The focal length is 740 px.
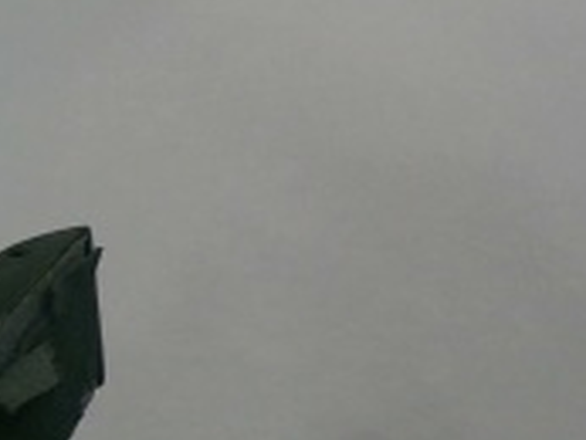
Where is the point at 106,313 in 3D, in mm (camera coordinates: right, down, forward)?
(-43, 22, 172)

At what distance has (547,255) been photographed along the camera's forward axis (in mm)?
177

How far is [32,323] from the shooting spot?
0.263 ft

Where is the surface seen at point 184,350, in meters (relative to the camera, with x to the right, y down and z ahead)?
(-0.024, 0.029, 0.165)

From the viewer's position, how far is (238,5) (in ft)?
0.786

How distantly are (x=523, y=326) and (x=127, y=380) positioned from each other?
8.9 cm

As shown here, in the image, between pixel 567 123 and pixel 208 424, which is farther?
pixel 567 123

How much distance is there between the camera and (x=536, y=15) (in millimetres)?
231

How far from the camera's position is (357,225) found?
0.184 metres

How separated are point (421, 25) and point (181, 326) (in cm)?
12.4

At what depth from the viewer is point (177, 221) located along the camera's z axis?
0.187 metres

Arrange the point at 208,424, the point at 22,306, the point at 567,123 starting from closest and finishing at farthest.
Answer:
the point at 22,306
the point at 208,424
the point at 567,123

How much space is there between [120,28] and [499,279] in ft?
0.464

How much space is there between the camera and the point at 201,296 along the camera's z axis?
0.173 metres

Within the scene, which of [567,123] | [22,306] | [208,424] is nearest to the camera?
[22,306]

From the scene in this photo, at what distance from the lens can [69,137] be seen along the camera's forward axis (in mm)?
207

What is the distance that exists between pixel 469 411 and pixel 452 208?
54 millimetres

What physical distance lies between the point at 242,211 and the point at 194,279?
23mm

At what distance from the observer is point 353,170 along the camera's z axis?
0.640ft

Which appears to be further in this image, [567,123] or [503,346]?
[567,123]

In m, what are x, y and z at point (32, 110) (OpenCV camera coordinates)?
(-0.075, -0.032, 0.214)

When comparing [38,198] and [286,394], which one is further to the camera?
[38,198]

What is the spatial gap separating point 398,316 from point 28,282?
0.102 metres
